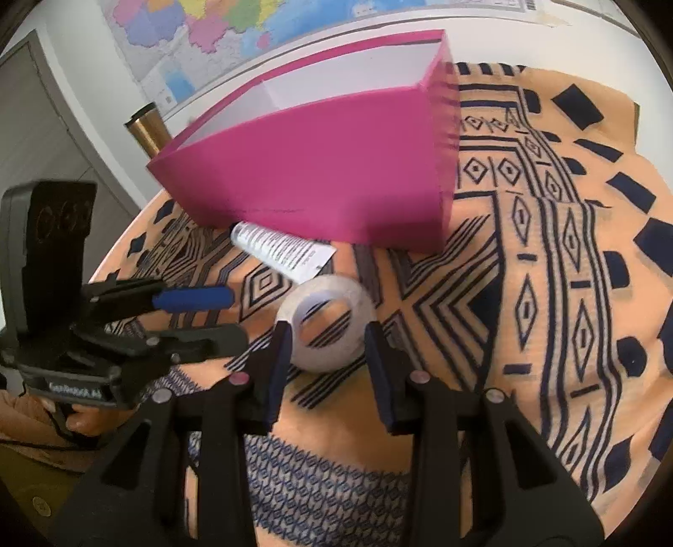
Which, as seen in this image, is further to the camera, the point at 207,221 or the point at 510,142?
the point at 207,221

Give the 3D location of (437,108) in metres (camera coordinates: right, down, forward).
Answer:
(0.048, -0.077, 0.097)

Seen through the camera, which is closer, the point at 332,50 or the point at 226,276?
the point at 226,276

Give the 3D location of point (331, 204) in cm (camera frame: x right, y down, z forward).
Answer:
(-0.3, -4.2, 15.6)

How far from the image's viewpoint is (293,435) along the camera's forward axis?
0.378 ft

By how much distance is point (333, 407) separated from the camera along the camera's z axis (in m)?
0.119

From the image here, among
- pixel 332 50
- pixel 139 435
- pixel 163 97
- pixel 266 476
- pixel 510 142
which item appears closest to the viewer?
pixel 139 435

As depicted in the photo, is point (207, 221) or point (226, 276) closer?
point (226, 276)

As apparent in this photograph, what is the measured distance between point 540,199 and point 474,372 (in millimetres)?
130

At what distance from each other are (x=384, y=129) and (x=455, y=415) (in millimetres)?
109

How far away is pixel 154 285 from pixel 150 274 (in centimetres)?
15.4

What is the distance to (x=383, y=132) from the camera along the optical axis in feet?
0.324

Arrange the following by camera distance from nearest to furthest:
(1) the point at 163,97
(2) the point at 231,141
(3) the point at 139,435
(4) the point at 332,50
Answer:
1. (3) the point at 139,435
2. (2) the point at 231,141
3. (4) the point at 332,50
4. (1) the point at 163,97

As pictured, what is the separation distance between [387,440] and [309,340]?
7.3cm

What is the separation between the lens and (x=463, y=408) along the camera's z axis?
6.5 cm

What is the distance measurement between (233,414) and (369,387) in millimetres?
77

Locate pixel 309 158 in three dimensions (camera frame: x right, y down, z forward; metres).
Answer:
(-0.014, -0.061, 0.129)

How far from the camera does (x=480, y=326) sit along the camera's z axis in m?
0.118

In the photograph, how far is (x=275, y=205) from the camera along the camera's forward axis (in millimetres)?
182

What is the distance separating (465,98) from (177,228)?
42.3cm

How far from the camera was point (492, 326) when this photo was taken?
115 millimetres

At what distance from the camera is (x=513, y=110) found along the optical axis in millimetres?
215

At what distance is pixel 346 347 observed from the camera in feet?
0.430
